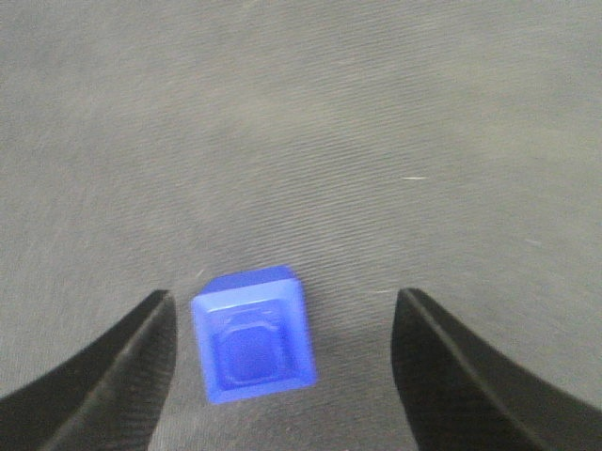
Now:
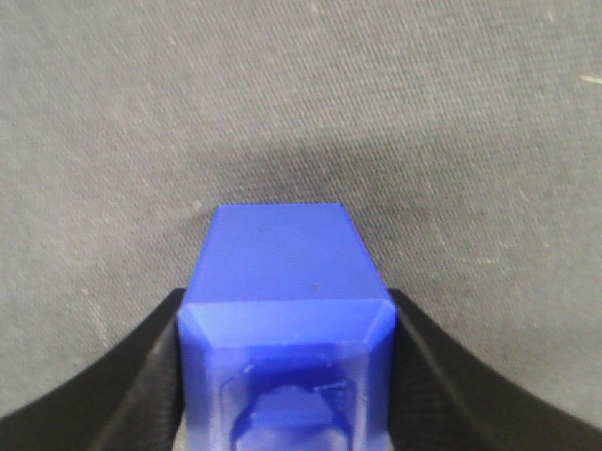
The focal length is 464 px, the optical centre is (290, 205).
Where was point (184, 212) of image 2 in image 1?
[191, 279]
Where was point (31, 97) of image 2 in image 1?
[102, 216]
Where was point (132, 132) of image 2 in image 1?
[160, 232]
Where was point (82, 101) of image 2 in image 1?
[132, 217]
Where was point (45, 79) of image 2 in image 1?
[111, 206]
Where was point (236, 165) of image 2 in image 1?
[224, 247]
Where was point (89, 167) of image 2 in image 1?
[134, 256]
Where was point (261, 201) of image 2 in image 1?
[241, 269]
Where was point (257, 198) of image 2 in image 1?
[238, 267]
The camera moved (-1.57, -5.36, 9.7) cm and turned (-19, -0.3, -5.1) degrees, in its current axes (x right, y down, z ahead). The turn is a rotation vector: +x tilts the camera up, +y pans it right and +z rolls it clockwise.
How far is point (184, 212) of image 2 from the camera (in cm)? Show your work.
In image 1: (191, 279)
Lens distortion: small
Corrected for the turn = (191, 279) rotated by (19, 0.3, 5.1) degrees = (194, 115)
Parallax in y = 115 - 212 = -97 px
Pixels from centre = 115 - 205 = -90 px
Depth = (focal length × move down - pixels from centre × move ahead) / parallax = (464 × (-5.36) - (-90) × 9.7) / (-97) = (-2487.04 - (-873)) / (-97) = -1614.04 / (-97) = 16.6 cm
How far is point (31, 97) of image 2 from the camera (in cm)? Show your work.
In image 1: (102, 216)
Lens distortion: small
Corrected for the turn = (102, 216) rotated by (19, 0.3, 5.1) degrees = (101, 40)
Parallax in x = 101 - 31 = 70 px
Pixels from centre = 101 - 290 = -189 px
Depth = (focal length × move right - pixels from centre × move ahead) / parallax = (464 × (-1.57) - (-189) × 9.7) / 70 = (-728.48 - (-1833.3)) / 70 = 1104.82 / 70 = 15.8 cm
